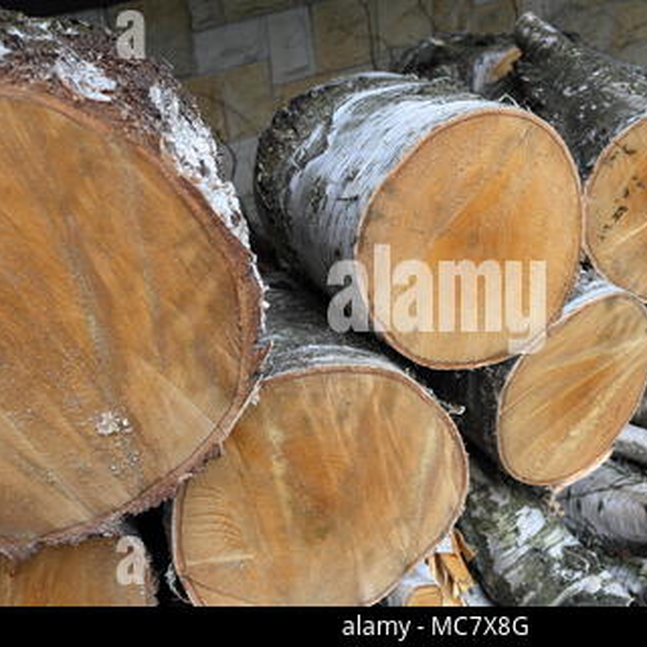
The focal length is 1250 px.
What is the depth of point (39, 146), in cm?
86.6
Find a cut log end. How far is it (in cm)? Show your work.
Location: (322, 494)
Edges: (178, 573), (449, 421)
Apparent size = sqrt((449 - 178)^2 + (573 - 421)^2) = 311 px
Actual size ≈ 28.0 cm
Distance = focal length * actual size / apparent size = 1250 * 28.0 / 311 = 112.5 cm
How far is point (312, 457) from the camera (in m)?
1.10
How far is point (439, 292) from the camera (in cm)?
111.3
